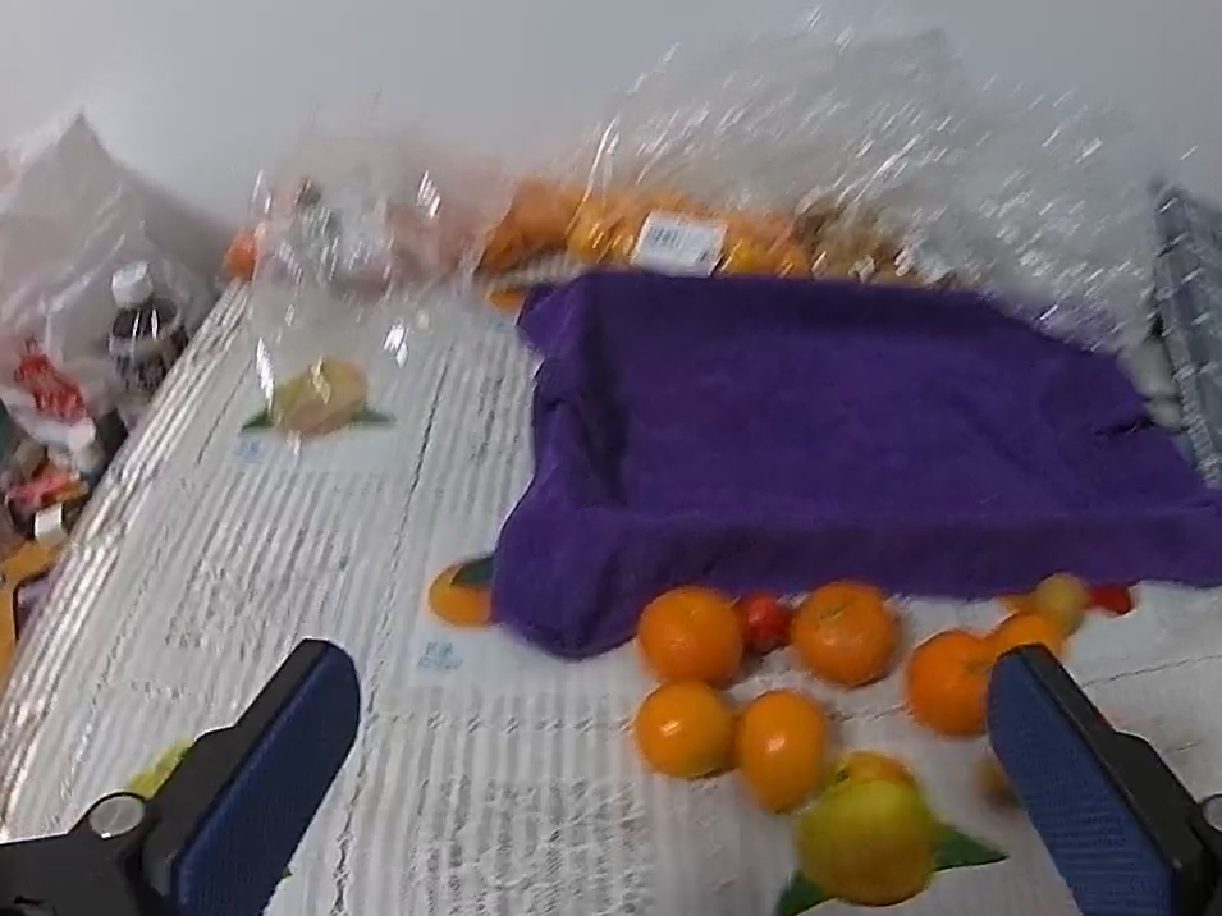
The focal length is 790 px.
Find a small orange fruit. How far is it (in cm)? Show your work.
Location: (682, 726)
Opposite edges: (632, 730), (733, 730)
Size in the image = 733 − 632 = 101 px
True size ≈ 3.4 cm
Distance from the camera = focal length × true size ÷ size in the image = 790 × 3.4 ÷ 101 = 26.6 cm
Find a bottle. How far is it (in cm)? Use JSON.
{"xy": [149, 339], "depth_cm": 45.0}
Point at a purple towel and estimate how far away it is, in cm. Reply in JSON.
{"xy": [732, 436], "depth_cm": 40.5}
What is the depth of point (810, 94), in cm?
53.5
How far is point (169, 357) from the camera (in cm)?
46.3
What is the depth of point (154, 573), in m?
0.302
